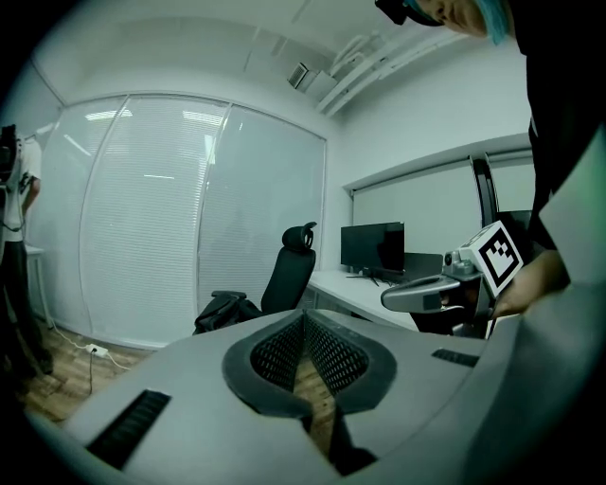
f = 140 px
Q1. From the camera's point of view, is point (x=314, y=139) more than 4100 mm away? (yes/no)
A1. no

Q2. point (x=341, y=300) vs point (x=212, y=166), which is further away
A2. point (x=212, y=166)

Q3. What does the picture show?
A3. A fisheye view from a gripper in a white office with an office chair, a desk with a monitor, and people at the edges.

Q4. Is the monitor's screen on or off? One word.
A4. Off

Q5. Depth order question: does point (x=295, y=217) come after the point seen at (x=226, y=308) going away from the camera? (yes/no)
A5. yes

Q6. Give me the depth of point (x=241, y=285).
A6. about 1232 mm

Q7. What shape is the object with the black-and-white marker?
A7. Roughly a cube

